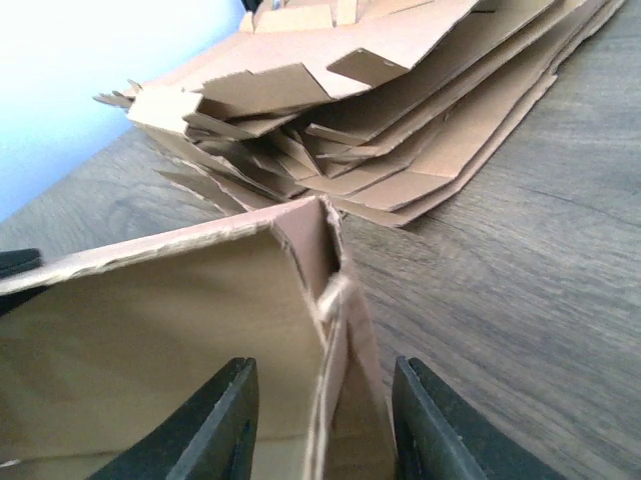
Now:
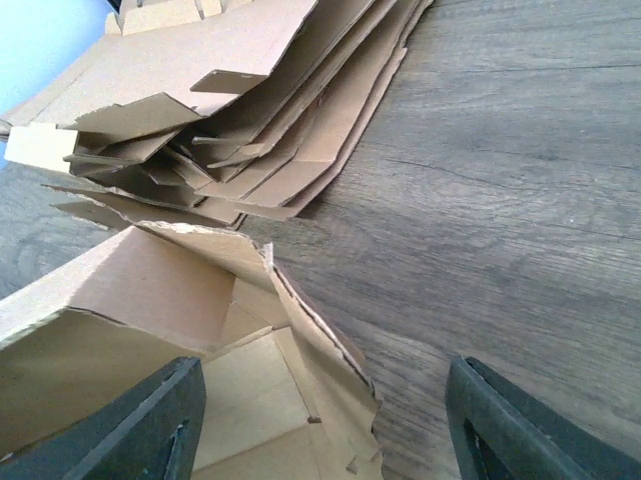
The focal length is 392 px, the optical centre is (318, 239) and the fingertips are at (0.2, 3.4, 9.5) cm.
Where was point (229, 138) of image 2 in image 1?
[345, 133]
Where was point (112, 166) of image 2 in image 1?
[224, 137]
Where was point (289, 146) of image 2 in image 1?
[406, 155]
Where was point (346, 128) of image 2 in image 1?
[473, 146]
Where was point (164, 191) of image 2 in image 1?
[264, 177]
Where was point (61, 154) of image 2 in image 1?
[181, 114]
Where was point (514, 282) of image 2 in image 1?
out of view
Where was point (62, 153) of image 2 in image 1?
[183, 113]
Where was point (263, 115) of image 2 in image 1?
[383, 119]
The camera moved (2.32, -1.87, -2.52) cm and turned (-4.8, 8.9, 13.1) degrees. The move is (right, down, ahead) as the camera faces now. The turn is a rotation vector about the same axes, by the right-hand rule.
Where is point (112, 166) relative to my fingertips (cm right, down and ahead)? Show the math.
Same point in image 1: (224, 137)
Lens distortion: small
With the camera's turn undone = (224, 137) rotated by (4.8, -8.9, -13.1) degrees = (127, 128)
Disparity in y = 128 - 166 = -38 px
Pixels from centre = 128 - 239 = -111 px
Depth = (focal length * move down - pixels from centre * move ahead) / disparity = (392 * (-1.87) - (-111) * (-2.52)) / (-38) = (-733.04 - 279.72) / (-38) = -1012.76 / (-38) = 26.7 cm
Right of the camera = (x - centre x) * depth / focal length = (112 - 318) * 26.7 / 392 = -14.0 cm
Down from the camera = (y - centre y) * depth / focal length = (166 - 239) * 26.7 / 392 = -5.0 cm
From the fingertips = (right, down, depth) - fingertips = (-14.0, -5.0, 26.7) - (0.2, 3.4, 9.5) = (-14.2, -8.4, 17.2) cm
Is that point where the fingertips would close? no
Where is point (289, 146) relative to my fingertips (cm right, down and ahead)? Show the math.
Same point in image 1: (406, 155)
Lens distortion: small
With the camera's turn undone = (406, 155) rotated by (4.8, -8.9, -13.1) degrees = (321, 111)
Disparity in y = 111 - 146 = -35 px
Pixels from centre = 111 - 239 = -128 px
Depth = (focal length * move down - pixels from centre * move ahead) / disparity = (392 * (-1.87) - (-128) * (-2.52)) / (-35) = (-733.04 - 322.56) / (-35) = -1055.6 / (-35) = 30.2 cm
Right of the camera = (x - centre x) * depth / focal length = (289 - 318) * 30.2 / 392 = -2.2 cm
Down from the camera = (y - centre y) * depth / focal length = (146 - 239) * 30.2 / 392 = -7.2 cm
From the fingertips = (right, down, depth) - fingertips = (-2.2, -7.2, 30.2) - (0.2, 3.4, 9.5) = (-2.4, -10.6, 20.7) cm
Is that point where the fingertips would close? no
